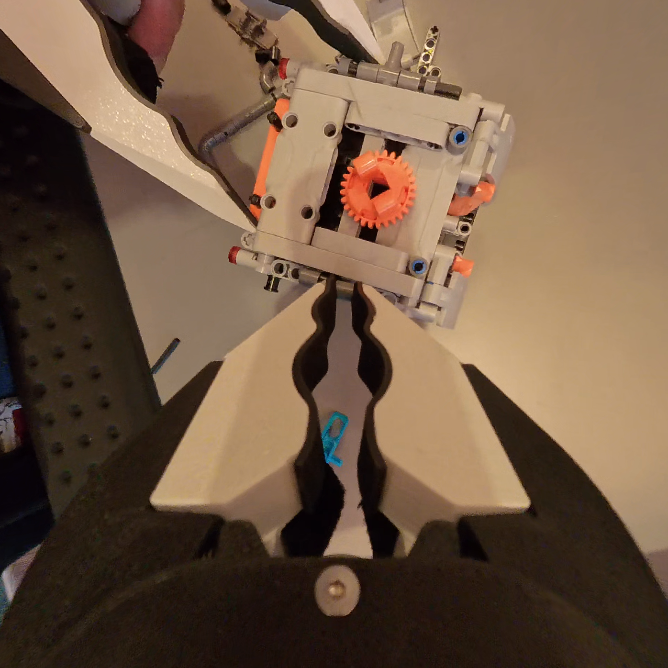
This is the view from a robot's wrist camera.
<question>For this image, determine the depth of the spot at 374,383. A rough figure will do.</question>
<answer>11 cm</answer>
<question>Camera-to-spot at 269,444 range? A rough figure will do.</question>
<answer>7 cm</answer>
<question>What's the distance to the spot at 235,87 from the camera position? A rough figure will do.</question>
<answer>26 cm</answer>
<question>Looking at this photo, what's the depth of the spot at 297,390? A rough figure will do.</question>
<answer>9 cm</answer>
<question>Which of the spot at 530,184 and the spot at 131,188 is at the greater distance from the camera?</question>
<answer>the spot at 131,188</answer>
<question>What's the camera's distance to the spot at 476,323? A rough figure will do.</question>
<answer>24 cm</answer>
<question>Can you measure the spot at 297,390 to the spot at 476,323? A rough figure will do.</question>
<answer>18 cm</answer>
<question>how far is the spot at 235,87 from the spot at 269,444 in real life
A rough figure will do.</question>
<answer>27 cm</answer>
